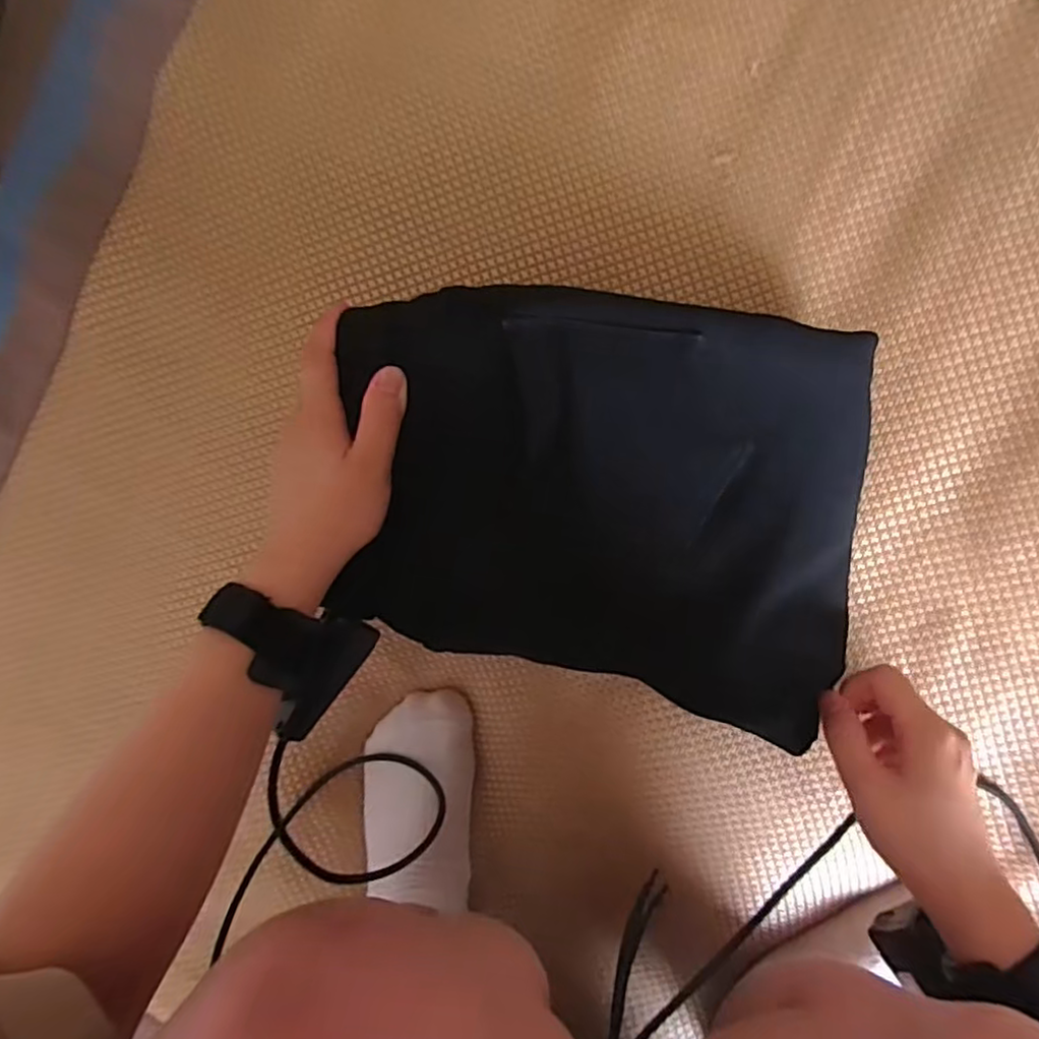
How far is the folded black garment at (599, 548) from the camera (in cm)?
33.5
